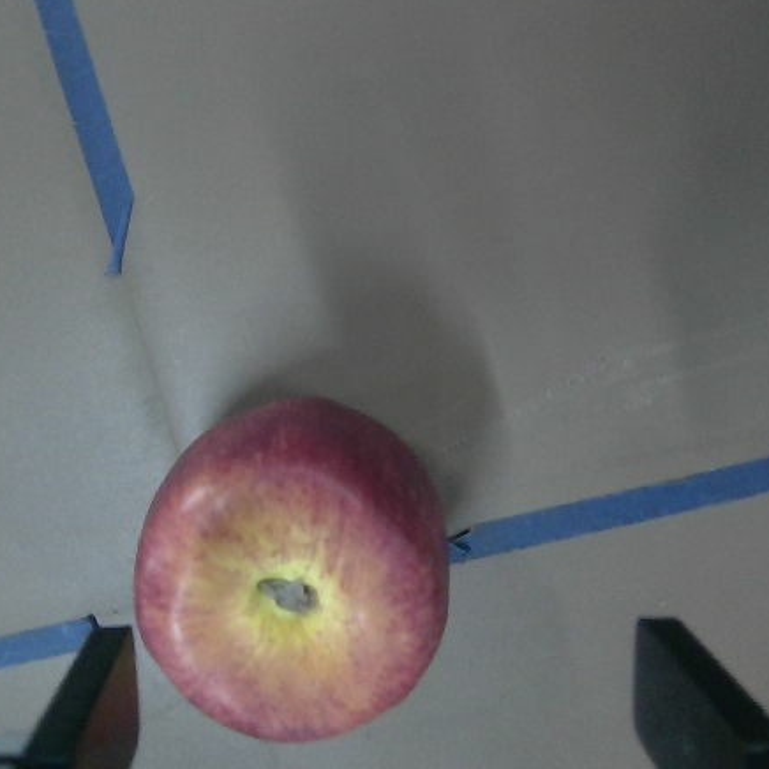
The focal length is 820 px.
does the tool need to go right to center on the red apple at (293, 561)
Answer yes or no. No.
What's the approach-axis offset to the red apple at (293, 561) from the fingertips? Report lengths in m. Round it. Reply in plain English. The remaining forward travel before the fingers are even with the red apple at (293, 561) is 0.01 meters.
